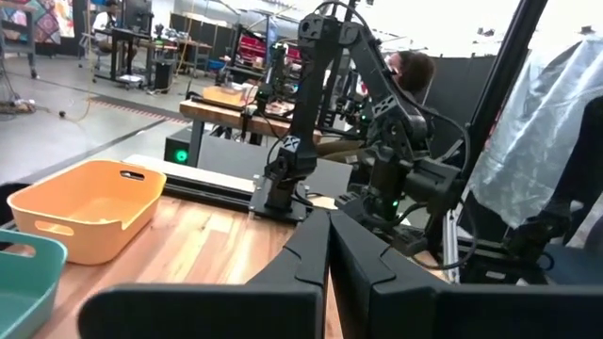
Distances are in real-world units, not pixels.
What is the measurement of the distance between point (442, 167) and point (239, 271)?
13.83 inches

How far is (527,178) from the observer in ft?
7.037

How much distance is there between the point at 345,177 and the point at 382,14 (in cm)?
408.0

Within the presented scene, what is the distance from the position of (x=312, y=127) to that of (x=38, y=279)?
480 millimetres

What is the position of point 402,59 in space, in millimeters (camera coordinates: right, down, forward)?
(576, -650, 1761)

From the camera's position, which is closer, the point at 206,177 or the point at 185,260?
the point at 185,260

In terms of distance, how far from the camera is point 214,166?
1603 millimetres

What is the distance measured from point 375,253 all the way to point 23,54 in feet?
21.291

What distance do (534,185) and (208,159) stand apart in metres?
2.149

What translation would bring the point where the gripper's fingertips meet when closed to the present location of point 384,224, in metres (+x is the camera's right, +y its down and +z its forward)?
(0.125, 0.068, 0.395)

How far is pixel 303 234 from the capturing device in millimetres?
82

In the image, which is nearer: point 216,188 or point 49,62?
point 216,188

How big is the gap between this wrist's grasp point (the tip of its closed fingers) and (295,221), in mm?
554

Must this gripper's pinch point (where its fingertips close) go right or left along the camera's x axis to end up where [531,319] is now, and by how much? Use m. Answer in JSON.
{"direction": "right", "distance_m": 0.017}

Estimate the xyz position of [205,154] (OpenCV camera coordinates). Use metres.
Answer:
(-0.511, -0.089, 1.596)

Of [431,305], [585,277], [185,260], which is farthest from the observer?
[585,277]

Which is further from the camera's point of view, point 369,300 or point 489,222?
point 489,222

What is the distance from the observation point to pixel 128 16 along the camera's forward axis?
15.606 feet

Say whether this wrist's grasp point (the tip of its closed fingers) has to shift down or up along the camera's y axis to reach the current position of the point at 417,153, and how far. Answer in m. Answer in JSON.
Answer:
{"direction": "up", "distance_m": 0.048}

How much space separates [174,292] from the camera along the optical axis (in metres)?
0.035

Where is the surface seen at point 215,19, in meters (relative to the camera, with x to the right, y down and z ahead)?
(-1.434, -2.484, 4.930)

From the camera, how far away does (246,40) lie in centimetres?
348.5

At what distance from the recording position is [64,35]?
5.018 meters

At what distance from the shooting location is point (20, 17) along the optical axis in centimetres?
435.3

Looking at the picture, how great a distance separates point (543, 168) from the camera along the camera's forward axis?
204.8cm

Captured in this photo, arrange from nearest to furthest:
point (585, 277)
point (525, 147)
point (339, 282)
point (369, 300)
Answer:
point (369, 300), point (339, 282), point (585, 277), point (525, 147)

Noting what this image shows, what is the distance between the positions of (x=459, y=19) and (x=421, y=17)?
0.519m
